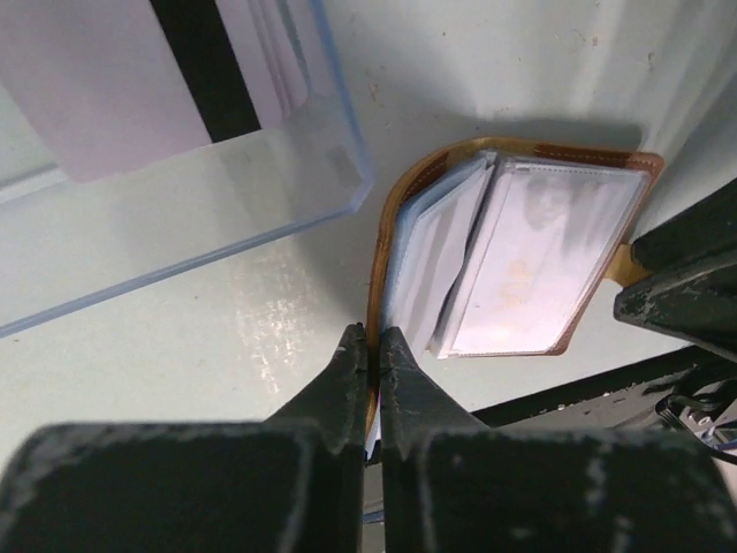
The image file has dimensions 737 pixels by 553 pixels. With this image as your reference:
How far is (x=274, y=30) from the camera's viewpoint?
11.6 cm

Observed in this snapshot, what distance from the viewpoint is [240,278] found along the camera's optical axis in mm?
177

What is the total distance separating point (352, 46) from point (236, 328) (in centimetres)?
11.0

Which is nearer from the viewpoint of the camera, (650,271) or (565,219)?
(565,219)

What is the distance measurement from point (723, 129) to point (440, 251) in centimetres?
13.0

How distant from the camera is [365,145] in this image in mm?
158

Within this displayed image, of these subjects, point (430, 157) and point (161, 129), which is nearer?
point (161, 129)

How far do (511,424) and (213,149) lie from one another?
0.24 metres

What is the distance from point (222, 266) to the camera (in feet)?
0.56

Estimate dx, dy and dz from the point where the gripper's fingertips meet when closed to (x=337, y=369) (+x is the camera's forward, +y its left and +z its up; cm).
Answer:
(-4.0, 0.9, -0.1)

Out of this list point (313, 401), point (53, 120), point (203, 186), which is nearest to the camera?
point (313, 401)

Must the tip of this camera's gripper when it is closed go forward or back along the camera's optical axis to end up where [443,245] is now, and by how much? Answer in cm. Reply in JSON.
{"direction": "forward", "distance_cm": 3.1}

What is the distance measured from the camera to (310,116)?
0.484 feet

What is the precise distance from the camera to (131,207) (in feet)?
0.49

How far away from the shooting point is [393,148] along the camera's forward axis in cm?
16.1

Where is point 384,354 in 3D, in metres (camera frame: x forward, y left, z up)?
(0.120, -0.004, -0.019)

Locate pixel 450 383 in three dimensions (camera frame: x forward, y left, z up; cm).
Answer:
(25.4, -4.3, -5.5)

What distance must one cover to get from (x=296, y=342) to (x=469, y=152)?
10.1cm

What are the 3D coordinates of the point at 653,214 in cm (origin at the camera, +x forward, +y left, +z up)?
(21.7, -12.7, 2.8)

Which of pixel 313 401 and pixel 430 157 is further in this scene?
pixel 430 157

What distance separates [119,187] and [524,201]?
0.431 ft

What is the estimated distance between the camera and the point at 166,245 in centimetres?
16.1

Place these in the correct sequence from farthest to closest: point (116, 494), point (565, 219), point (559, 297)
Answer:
point (559, 297) → point (565, 219) → point (116, 494)

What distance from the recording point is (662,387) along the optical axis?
32.1 centimetres

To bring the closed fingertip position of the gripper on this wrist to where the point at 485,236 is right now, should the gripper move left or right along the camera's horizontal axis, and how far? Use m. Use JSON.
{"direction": "right", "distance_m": 0.040}

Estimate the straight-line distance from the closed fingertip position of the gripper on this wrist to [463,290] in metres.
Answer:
0.06

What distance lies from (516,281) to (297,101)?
0.12 m
